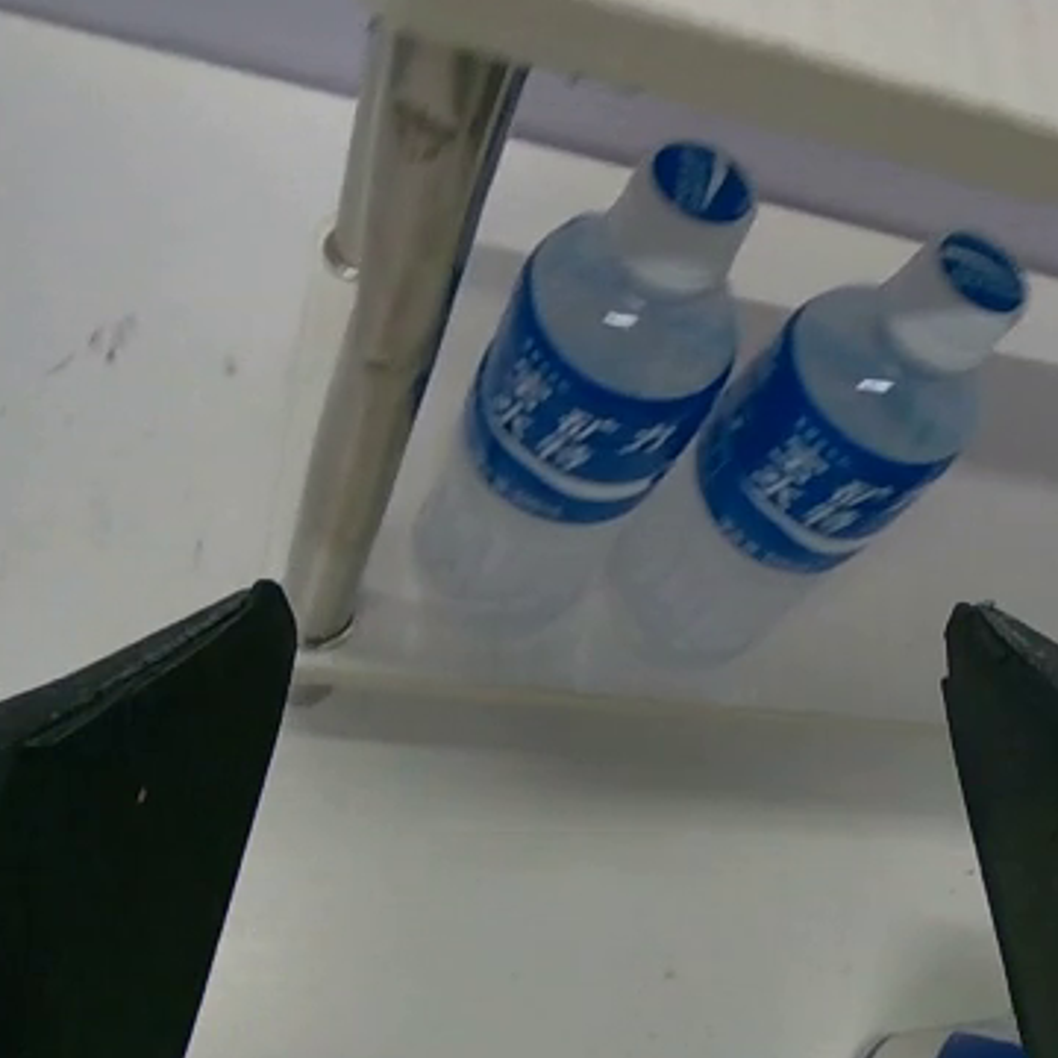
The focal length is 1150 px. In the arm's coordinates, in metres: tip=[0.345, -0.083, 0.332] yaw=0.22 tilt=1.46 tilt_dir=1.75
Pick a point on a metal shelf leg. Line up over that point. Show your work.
Metal shelf leg: at (433, 104)
Where the gripper would land: (323, 989)
Error right in the picture ~ -0.033 m (measured parallel to the ground, though from here the point appears right of the landing spot)
Error up in the picture ~ 0.089 m
Picture right, in the arm's axes = (cos(yaw), sin(yaw)) = (cos(0.22), sin(0.22)) = (0.976, 0.218)
Picture up, in the arm's axes = (-sin(yaw), cos(yaw)) = (-0.218, 0.976)
Move = error right * picture right + error up * picture up = -0.033 * (0.976, 0.218) + 0.089 * (-0.218, 0.976) = (-0.052, 0.080) m
Target = tip + move = (0.345, -0.083) + (-0.052, 0.080) = (0.293, -0.003) m
Length of the move = sqrt((-0.052)**2 + 0.080**2) = 0.095 m
Lined up already (within 0.02 m)? 0.095 >= 0.02, so no
